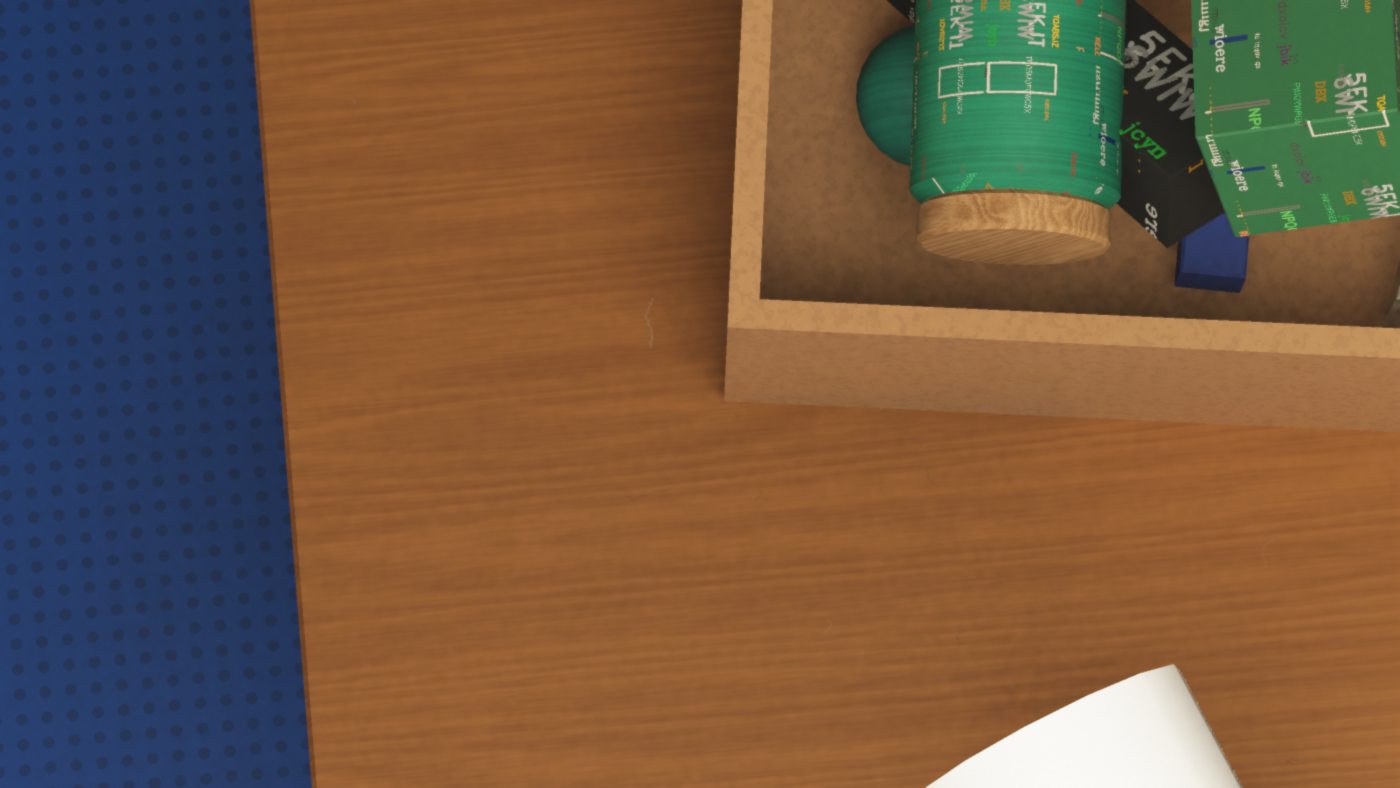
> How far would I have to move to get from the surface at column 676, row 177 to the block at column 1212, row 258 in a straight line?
Around 0.21 m.
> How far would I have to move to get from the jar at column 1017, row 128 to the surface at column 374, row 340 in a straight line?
Around 0.29 m.
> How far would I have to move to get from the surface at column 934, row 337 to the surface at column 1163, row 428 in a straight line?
Around 0.15 m.
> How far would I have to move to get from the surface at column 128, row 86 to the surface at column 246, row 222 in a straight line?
Around 0.10 m.
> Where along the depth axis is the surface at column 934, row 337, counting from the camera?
Around 1.97 m.
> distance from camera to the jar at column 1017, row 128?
Around 1.95 m.
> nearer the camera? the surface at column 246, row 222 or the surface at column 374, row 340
The surface at column 374, row 340.
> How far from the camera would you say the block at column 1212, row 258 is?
Around 2.07 m.
